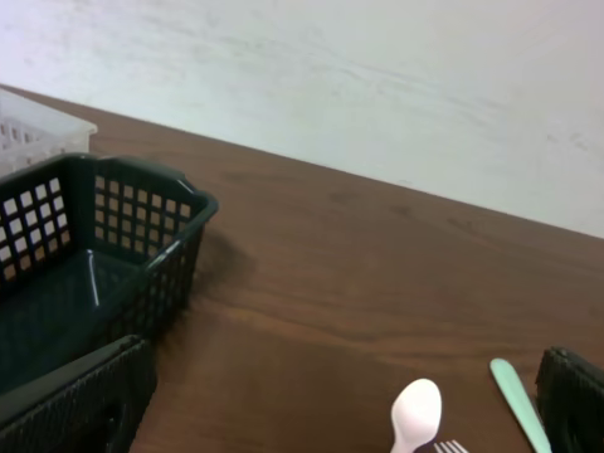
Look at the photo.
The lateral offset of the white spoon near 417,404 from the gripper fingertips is 52 mm right.
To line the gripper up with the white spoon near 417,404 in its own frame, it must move 162 mm down.
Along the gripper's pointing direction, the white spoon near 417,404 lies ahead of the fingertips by 136 mm.
